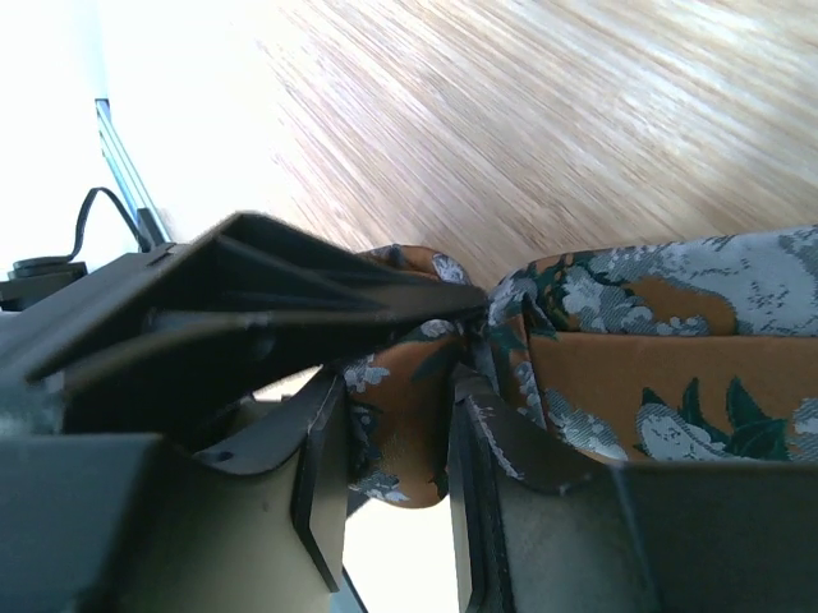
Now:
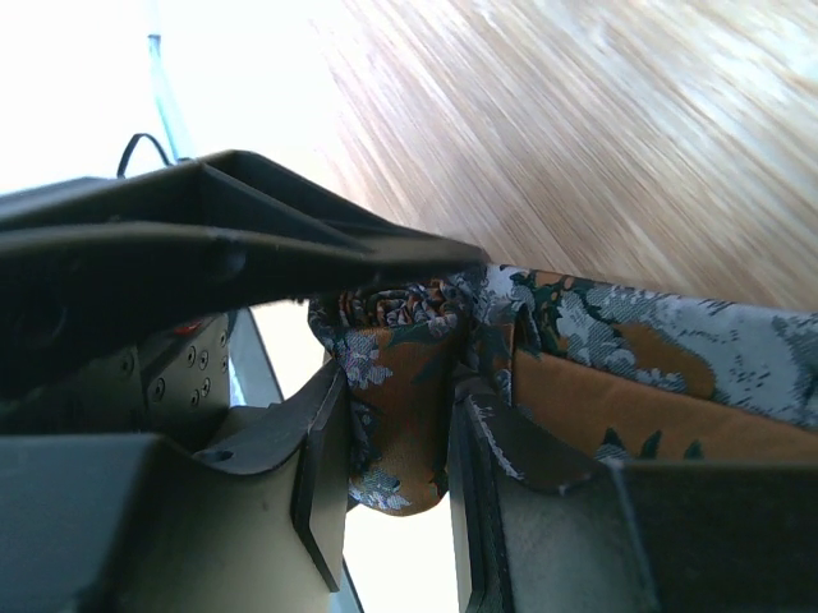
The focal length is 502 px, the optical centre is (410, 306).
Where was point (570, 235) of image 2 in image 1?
[518, 169]
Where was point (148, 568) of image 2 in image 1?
on the gripper
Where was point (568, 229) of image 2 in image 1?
[515, 164]
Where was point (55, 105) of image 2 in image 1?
[3, 173]
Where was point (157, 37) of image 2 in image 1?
[105, 100]
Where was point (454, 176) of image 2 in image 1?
[409, 148]
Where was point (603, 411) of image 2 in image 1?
moved
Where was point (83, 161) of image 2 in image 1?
[35, 227]
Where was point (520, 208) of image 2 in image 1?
[471, 158]
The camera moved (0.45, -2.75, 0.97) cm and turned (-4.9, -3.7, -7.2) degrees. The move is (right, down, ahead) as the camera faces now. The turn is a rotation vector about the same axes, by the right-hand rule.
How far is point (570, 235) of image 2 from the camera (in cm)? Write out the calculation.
Match in image 1: (518, 169)
Lens distortion: small
Corrected for the turn = (518, 169) rotated by (4.9, 3.7, 7.2) degrees = (576, 136)
Parallax in y = 136 - 235 = -99 px
Pixels from centre = 136 - 306 = -170 px
Depth = (focal length × move down - pixels from centre × move ahead) / parallax = (502 × (-2.75) - (-170) × 0.97) / (-99) = (-1380.5 - (-164.9)) / (-99) = -1215.6 / (-99) = 12.3 cm
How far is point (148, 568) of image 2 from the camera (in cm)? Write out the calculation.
Match in image 1: it moves with the camera, so can't triangulate
Depth by eye ≈ 4.1 cm
